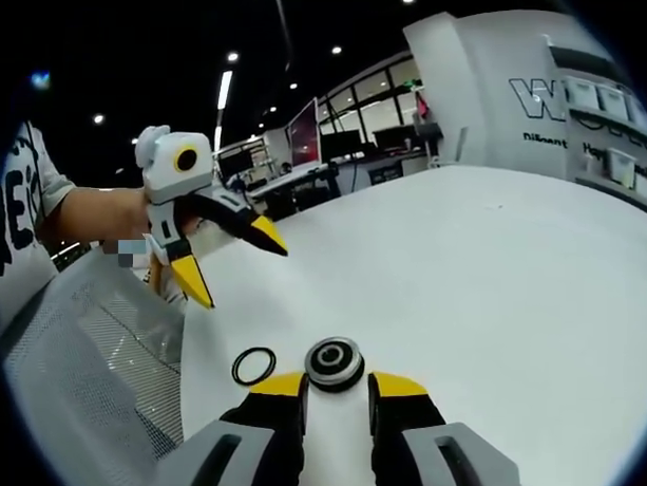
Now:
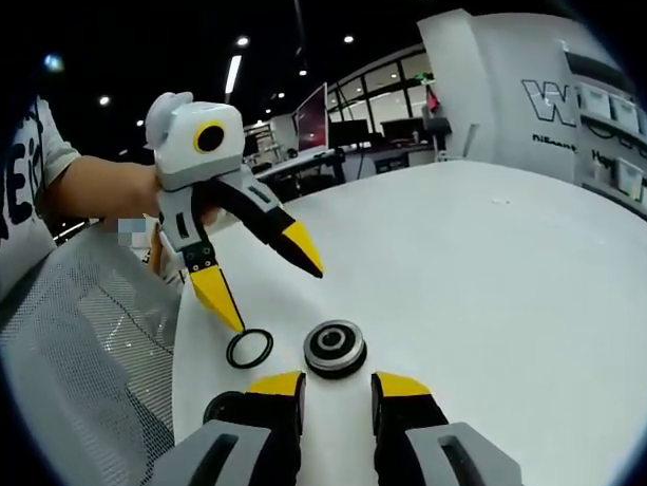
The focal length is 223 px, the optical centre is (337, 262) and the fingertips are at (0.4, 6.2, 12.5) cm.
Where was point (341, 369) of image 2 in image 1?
[339, 383]
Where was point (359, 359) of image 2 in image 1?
[357, 373]
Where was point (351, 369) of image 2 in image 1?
[350, 382]
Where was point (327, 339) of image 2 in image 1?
[326, 355]
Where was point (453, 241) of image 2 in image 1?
[446, 250]
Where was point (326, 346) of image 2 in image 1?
[325, 361]
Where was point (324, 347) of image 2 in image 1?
[324, 362]
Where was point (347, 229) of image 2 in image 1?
[342, 244]
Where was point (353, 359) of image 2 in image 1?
[351, 374]
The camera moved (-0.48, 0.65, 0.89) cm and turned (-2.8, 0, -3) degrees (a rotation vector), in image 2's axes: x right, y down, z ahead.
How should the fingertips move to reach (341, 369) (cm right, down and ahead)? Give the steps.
In image 1: (339, 383)
Lens distortion: too large to triangulate
Depth ≈ 12.9 cm
Right of the camera ≈ 0.2 cm
Down from the camera ≈ 6.7 cm
From the fingertips = (right, down, depth) - fingertips = (0.2, 6.7, 12.9) - (0.4, 6.2, 12.5) = (-0.2, 0.5, 0.4) cm
Is that point where the fingertips would close? yes
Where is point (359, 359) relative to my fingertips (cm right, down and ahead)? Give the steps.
In image 1: (357, 373)
Lens distortion: small
Without the rotation = (357, 373) rotated by (2.8, 0, 3) degrees = (351, 361)
Parallax in x = 351 - 359 = -8 px, too small to triangulate
Depth ≈ 13.5 cm
Right of the camera ≈ 1.4 cm
Down from the camera ≈ 6.3 cm
From the fingertips = (right, down, depth) - fingertips = (1.4, 6.3, 13.5) - (0.4, 6.2, 12.5) = (1.0, 0.1, 1.0) cm
Is that point where the fingertips would close? maybe
